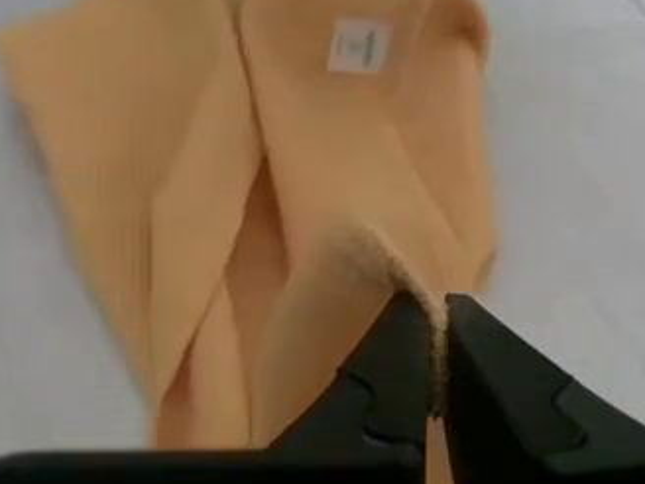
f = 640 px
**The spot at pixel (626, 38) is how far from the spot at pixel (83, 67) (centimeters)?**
Around 35.1 centimeters.

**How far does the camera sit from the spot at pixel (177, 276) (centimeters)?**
Somewhere near 25.6 centimeters.

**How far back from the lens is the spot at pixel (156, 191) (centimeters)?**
Approximately 28.2 centimeters.

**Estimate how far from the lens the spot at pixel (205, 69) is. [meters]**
Looks like 0.311 meters.

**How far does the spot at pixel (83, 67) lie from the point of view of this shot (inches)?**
The depth is 12.6 inches.

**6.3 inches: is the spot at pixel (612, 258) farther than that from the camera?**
yes

